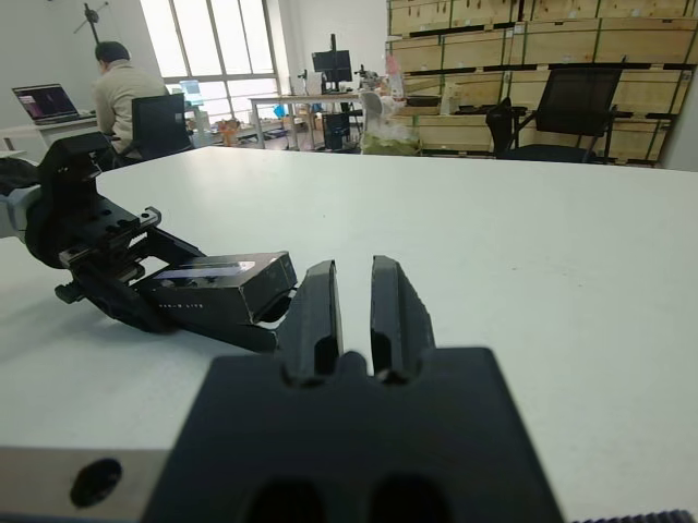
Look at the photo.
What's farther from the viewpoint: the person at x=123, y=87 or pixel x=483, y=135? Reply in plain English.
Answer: Of the pair the person at x=123, y=87 and pixel x=483, y=135, the one farther out is pixel x=483, y=135.
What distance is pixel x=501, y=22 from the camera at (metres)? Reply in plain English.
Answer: The range from the camera to pixel x=501, y=22 is 2.48 meters.
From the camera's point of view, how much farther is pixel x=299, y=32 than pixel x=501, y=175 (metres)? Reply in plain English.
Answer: Compared with pixel x=501, y=175, pixel x=299, y=32 is farther from the lens by 3.56 meters.
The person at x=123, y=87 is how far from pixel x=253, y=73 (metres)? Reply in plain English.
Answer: Measured point to point, pixel x=253, y=73 and the person at x=123, y=87 are 3.06 meters apart.
